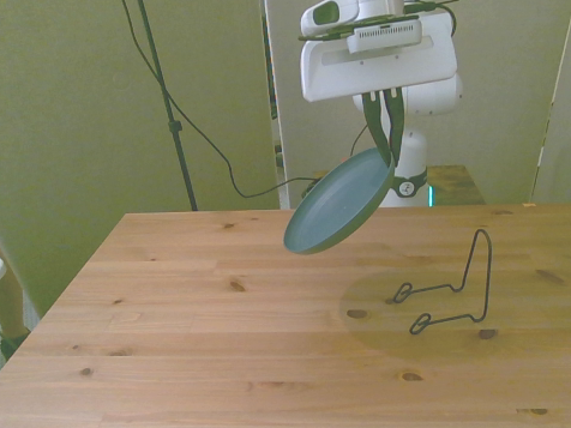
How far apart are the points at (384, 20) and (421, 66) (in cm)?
7.2
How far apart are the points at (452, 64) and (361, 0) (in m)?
0.139
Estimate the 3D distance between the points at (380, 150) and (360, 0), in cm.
17.7
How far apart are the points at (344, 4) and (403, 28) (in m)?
0.080
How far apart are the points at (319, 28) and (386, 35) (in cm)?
8.4
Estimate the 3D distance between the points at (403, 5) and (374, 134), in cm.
15.8
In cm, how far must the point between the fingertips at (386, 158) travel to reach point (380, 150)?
1.9
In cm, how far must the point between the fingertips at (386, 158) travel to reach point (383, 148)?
2.0
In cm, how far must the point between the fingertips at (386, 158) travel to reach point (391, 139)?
2.8
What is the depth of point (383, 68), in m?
0.587
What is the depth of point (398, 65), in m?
0.587
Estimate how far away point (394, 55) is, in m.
0.585
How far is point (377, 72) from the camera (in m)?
0.587
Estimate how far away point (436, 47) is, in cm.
58.7
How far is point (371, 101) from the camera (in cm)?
60.1
